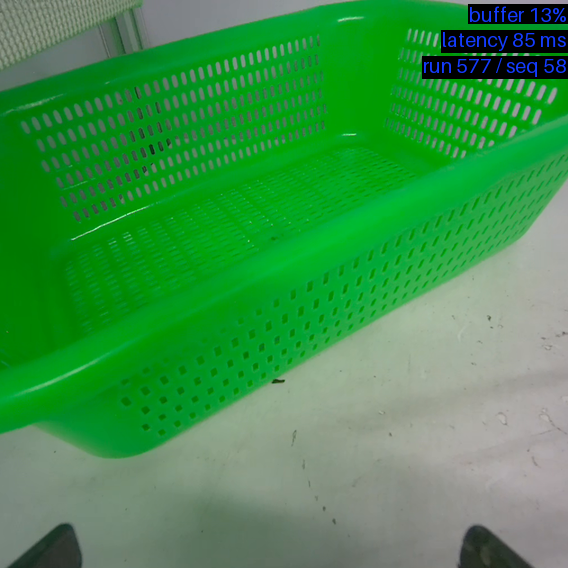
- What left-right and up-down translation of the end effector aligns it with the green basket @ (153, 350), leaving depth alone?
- Left by 1.2in and up by 1.5in
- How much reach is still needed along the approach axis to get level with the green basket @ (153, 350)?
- 1.1in
